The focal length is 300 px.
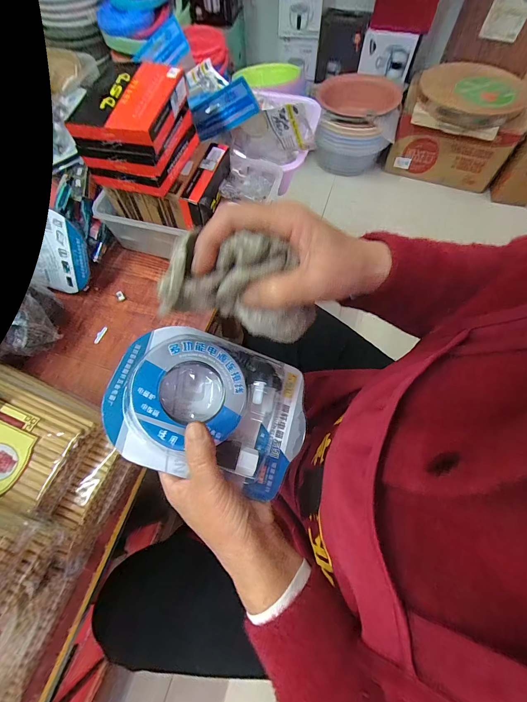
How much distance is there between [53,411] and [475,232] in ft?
5.794

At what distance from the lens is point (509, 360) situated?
16.5 centimetres

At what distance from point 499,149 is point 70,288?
5.096 ft

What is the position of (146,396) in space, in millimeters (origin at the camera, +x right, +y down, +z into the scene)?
(-92, 36, 235)

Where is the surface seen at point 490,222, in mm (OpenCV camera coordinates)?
(1042, -592, 1375)

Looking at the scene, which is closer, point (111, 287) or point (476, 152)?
point (111, 287)

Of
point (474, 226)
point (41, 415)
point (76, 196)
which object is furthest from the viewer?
point (474, 226)

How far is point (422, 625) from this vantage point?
131 millimetres

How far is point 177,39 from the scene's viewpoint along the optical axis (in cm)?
54.0

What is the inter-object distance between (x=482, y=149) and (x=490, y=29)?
438 millimetres

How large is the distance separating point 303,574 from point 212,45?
1562mm

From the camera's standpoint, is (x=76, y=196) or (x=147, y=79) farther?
(x=76, y=196)

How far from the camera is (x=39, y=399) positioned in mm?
351

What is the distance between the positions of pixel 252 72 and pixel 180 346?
4.773 ft

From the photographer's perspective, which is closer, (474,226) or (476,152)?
(476,152)

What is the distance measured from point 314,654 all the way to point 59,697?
594mm

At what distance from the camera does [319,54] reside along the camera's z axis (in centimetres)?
120.8

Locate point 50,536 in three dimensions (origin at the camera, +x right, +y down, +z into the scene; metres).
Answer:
(-0.189, 0.165, 0.266)

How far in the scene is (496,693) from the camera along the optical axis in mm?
102

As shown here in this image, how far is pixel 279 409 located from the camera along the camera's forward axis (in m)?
0.294

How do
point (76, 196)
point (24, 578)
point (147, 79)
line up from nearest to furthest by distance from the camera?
point (24, 578) < point (147, 79) < point (76, 196)

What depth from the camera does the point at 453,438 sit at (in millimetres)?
172

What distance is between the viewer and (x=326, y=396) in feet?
1.527
